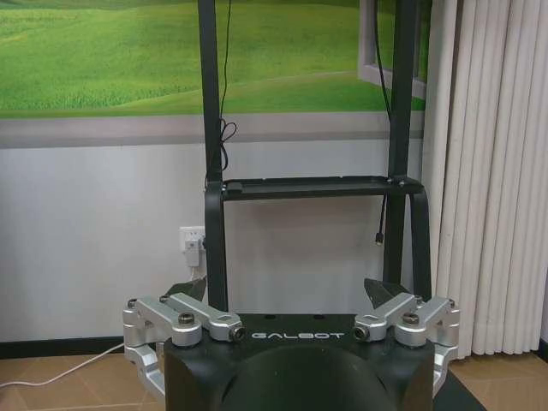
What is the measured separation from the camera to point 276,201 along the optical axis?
3.466 feet

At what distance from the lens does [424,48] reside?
3.215 feet

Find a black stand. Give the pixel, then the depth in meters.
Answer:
[313, 187], 0.791 meters

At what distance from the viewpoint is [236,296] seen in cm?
111.5

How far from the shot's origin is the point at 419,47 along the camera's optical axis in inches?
38.55

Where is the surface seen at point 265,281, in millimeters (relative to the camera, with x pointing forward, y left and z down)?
(1111, 15, 243)

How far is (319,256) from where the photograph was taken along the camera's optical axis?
1.107m

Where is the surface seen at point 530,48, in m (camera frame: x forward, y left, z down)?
(0.875, -0.681, -0.418)

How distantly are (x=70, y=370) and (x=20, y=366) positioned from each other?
176 millimetres

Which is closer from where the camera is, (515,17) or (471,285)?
(515,17)

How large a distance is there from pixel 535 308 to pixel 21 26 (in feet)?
5.591

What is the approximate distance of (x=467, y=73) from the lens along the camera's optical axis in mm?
878

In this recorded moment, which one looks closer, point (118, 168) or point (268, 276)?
point (118, 168)

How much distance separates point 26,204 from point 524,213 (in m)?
1.474

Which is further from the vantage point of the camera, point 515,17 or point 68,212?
point 68,212

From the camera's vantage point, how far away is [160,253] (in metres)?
1.072

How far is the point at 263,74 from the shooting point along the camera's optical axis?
0.980m

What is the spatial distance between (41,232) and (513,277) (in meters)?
1.446
